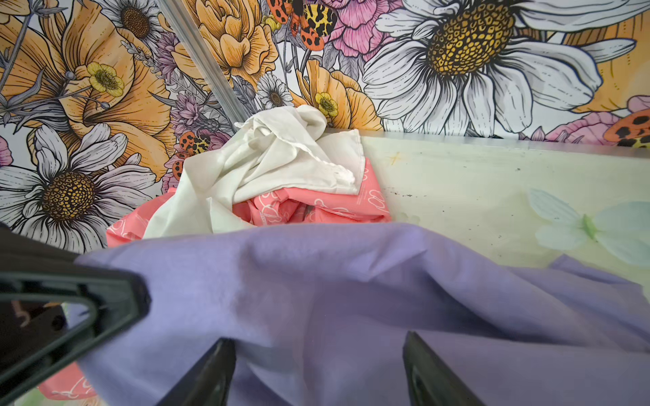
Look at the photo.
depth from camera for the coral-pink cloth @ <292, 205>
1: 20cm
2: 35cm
2: 35cm
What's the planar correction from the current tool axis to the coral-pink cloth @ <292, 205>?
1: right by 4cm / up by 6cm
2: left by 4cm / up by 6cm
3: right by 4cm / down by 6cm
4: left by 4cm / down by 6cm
4: left by 4cm / down by 6cm
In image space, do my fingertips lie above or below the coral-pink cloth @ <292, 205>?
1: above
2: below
2: below
